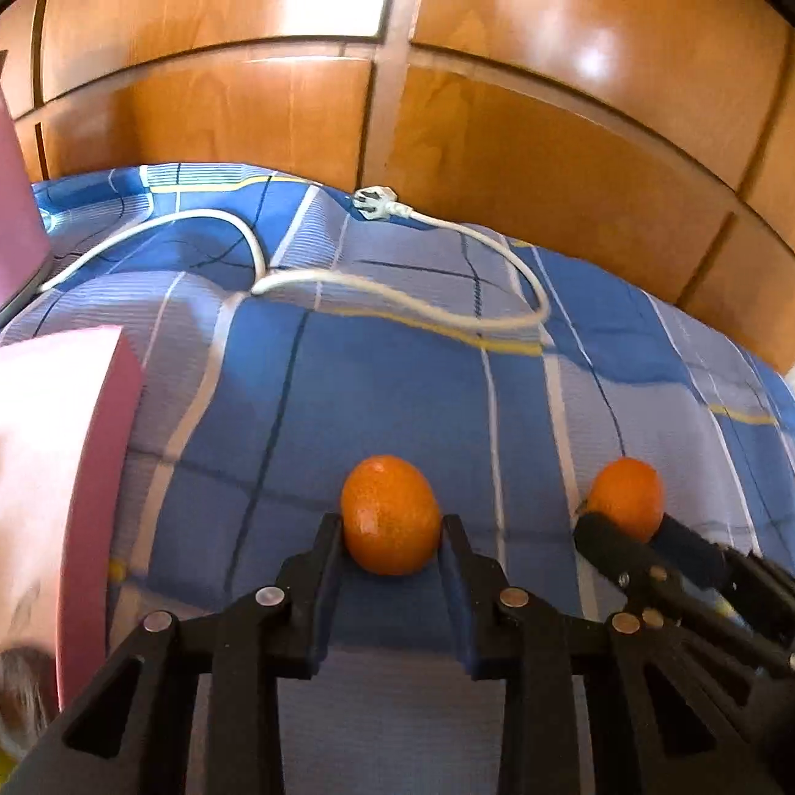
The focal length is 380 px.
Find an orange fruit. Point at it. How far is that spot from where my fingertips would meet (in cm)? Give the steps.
Where the fingertips would meet: pixel (388, 522), depth ≈ 13.1 cm
Orange fruit: pixel (391, 514), depth ≈ 10.3 cm
Forward = object depth - fingertip depth = 10.3 - 13.1 = -2.8 cm
Right of the fingertips ≈ 0.1 cm
Down from the fingertips ≈ -1.0 cm
Distance = √(forward² + right² + down²) = √((-2.8)² + 0.1² + (-1.0)²) = 3.0 cm
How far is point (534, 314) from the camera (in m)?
0.203
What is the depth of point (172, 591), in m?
0.102
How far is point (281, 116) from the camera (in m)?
0.228
